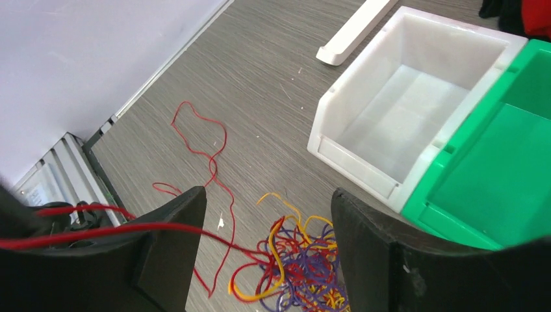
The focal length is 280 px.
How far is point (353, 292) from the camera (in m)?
0.11
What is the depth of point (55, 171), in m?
0.53
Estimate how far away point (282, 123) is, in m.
0.39
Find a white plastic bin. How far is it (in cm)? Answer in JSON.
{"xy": [398, 102], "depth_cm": 34.1}
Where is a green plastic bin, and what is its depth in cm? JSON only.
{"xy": [479, 203], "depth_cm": 26.9}
